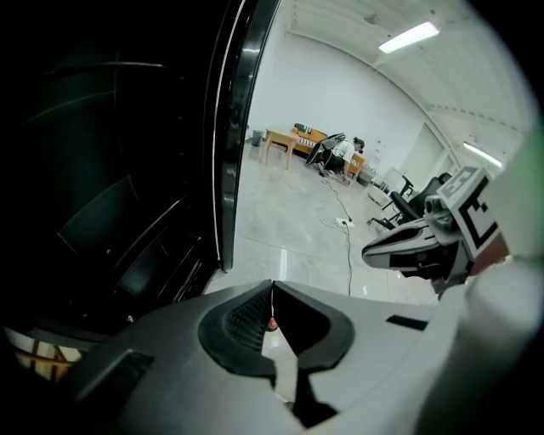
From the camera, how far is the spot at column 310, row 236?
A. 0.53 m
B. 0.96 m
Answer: B. 0.96 m
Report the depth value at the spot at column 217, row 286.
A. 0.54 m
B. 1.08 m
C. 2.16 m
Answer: A. 0.54 m
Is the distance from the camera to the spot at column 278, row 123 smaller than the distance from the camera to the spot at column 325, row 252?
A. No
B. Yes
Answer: A. No
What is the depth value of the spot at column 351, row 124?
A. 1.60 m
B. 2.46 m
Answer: B. 2.46 m
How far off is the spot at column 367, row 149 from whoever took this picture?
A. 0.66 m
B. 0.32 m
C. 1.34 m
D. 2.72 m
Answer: D. 2.72 m
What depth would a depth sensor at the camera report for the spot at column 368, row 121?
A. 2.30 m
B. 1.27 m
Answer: A. 2.30 m
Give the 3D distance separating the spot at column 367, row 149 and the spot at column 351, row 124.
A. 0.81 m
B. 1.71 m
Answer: A. 0.81 m
